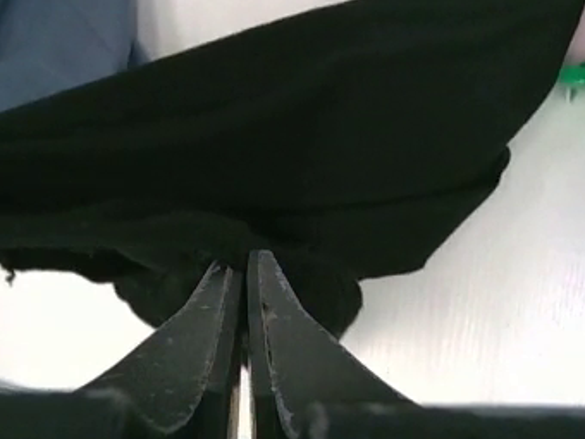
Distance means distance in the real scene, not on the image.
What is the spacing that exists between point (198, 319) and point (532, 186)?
0.42 meters

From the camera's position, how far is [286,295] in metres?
0.12

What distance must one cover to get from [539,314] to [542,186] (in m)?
0.09

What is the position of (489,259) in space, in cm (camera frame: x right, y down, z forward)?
(13.8, 2.7, 48.4)

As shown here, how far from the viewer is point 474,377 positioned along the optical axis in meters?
0.48

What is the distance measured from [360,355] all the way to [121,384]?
1.415 feet

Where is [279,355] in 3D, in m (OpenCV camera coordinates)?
(-0.002, 0.018, 0.090)

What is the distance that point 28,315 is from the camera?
558 mm

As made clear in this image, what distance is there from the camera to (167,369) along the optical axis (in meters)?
0.08

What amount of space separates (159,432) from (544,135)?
0.48m

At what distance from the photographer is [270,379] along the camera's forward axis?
0.08 meters

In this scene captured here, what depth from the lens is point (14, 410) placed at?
0.03 m

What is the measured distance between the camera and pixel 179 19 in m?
0.55

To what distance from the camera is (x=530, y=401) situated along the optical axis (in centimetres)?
47.0

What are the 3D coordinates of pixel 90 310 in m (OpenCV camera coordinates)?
(-0.164, 0.074, 0.546)

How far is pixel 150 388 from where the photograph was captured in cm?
7.7

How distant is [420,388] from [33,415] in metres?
0.48
